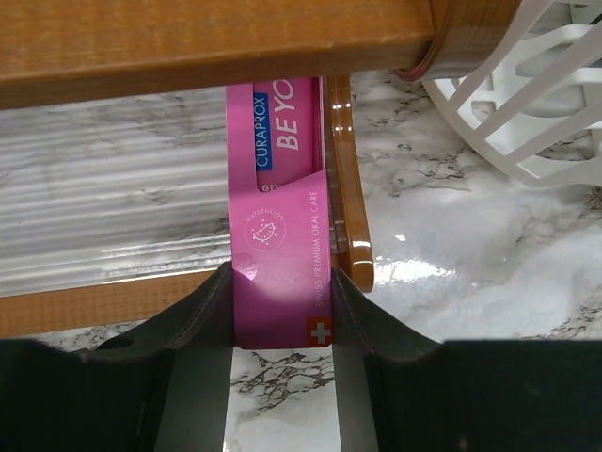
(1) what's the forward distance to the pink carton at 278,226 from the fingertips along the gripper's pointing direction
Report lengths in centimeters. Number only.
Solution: 0.6
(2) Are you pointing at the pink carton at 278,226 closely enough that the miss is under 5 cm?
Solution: Yes
